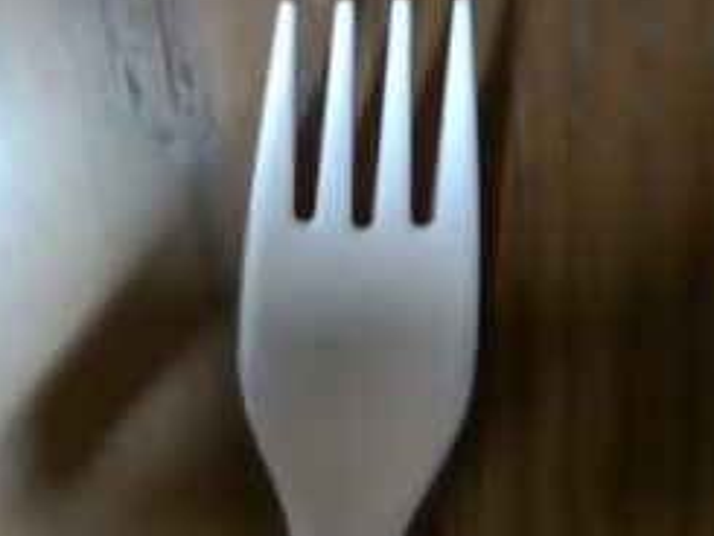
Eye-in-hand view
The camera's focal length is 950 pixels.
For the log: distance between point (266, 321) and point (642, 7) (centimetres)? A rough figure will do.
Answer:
5cm
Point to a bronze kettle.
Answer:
Can't see any bronze kettle
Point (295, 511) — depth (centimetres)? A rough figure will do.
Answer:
12cm
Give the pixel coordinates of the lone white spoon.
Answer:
Not in frame
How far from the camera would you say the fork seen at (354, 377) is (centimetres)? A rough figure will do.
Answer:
11cm
